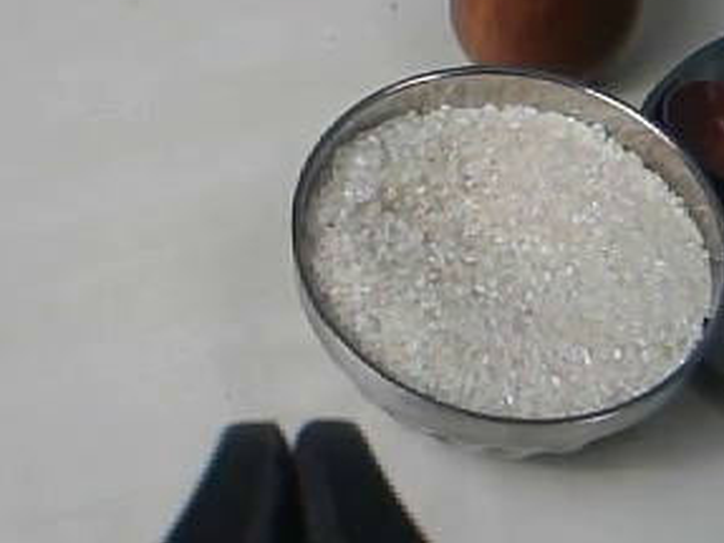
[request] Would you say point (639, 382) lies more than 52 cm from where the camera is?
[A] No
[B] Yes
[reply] A
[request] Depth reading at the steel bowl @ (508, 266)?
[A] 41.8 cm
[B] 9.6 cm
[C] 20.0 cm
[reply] A
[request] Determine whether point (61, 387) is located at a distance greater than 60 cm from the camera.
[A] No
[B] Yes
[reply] A
